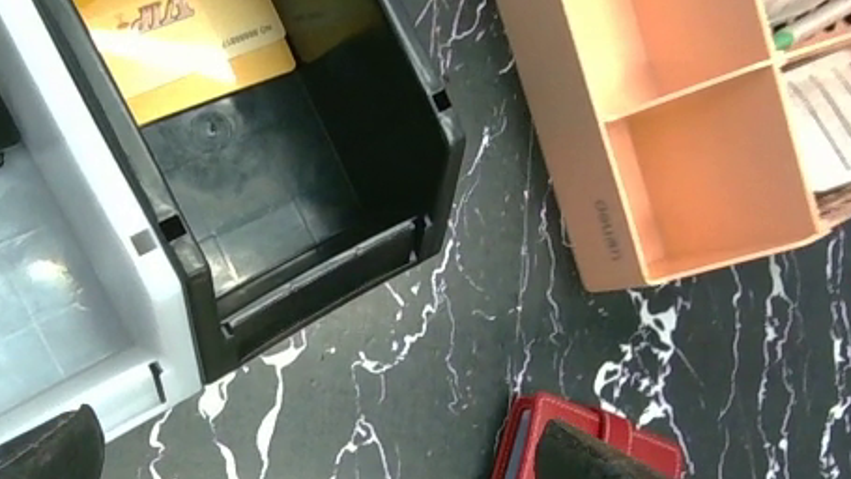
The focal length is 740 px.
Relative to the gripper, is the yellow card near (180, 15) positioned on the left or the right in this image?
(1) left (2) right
(1)
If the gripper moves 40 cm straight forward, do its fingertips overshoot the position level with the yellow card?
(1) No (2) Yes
(2)
